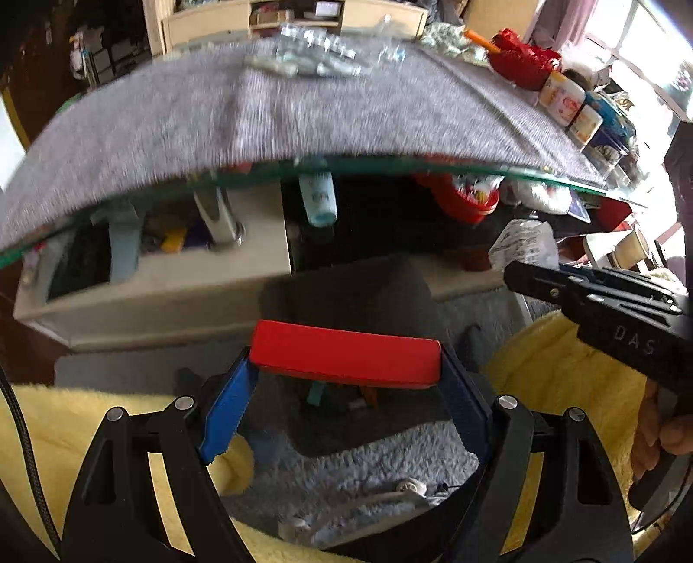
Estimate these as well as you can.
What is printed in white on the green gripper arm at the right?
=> The arm is black, not green; it reads "DAS"
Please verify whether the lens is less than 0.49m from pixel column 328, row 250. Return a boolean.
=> true
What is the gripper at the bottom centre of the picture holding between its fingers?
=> A red rectangular block
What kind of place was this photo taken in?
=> A cluttered room indoors
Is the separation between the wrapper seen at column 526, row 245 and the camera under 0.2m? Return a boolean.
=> true
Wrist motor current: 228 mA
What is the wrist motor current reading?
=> 228 mA
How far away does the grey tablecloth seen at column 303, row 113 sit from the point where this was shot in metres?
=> 0.181
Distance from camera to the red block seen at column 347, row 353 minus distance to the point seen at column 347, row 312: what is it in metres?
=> -0.178
